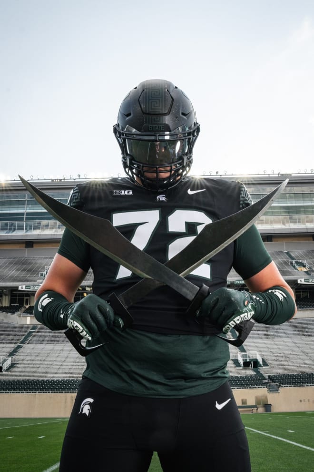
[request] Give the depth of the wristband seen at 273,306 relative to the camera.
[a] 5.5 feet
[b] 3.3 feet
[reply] [a] 5.5 feet
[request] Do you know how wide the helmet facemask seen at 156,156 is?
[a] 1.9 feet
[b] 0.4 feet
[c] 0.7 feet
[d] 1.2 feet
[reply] [c] 0.7 feet
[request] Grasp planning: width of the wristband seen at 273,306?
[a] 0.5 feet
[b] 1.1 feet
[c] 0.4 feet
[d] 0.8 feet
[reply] [c] 0.4 feet
